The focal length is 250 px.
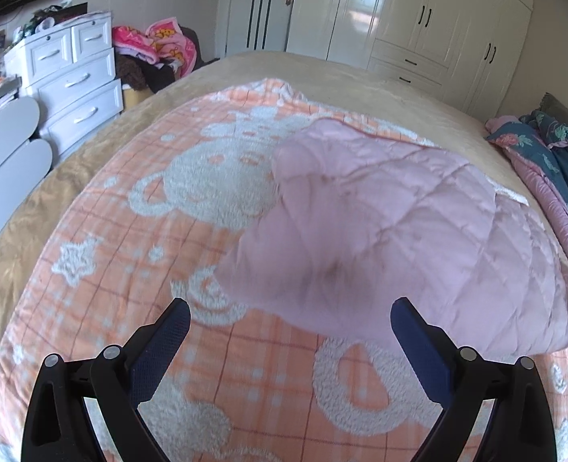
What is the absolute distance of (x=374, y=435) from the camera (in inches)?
5.36

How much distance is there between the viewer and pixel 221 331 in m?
0.199

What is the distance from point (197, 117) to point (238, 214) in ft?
0.906

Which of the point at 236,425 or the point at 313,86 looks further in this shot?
the point at 313,86

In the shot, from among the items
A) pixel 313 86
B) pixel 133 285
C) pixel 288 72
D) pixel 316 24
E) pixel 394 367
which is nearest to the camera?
pixel 394 367

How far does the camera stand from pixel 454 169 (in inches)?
10.36

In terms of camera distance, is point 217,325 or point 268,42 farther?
point 268,42

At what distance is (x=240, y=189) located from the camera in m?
0.321

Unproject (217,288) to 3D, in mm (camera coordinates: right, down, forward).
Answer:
(-64, 55, 228)

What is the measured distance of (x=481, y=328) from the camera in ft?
0.509

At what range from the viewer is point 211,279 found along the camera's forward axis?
0.762ft

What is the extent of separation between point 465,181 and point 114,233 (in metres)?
0.427

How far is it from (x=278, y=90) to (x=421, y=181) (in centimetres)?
40.9

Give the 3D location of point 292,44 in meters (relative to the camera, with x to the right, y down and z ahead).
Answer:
(0.070, -1.820, 1.917)

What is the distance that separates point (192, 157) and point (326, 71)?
3.111ft

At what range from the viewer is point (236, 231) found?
27.6 centimetres

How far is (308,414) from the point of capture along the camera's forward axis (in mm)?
156
